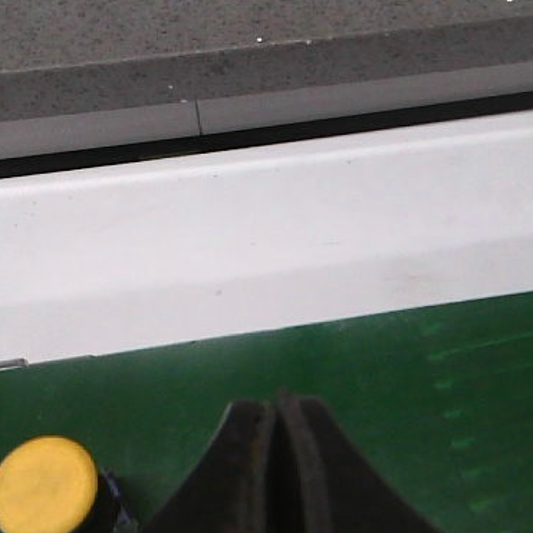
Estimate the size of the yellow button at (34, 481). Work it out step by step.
Actual size ~ 3.9 cm
Opposite edges: (8, 455), (78, 525)
Size in the image = sqrt((78 - 8)**2 + (525 - 455)**2) = 99 px
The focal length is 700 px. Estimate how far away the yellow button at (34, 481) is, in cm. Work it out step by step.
Distance = focal length * actual size / size in the image = 700 * 3.9 / 99 = 27.6 cm
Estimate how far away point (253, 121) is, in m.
0.50
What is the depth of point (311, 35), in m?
0.42
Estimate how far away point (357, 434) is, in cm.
33.2
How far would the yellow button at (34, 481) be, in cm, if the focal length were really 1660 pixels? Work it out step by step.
Distance = focal length * actual size / size in the image = 1660 * 3.9 / 99 = 65.4 cm
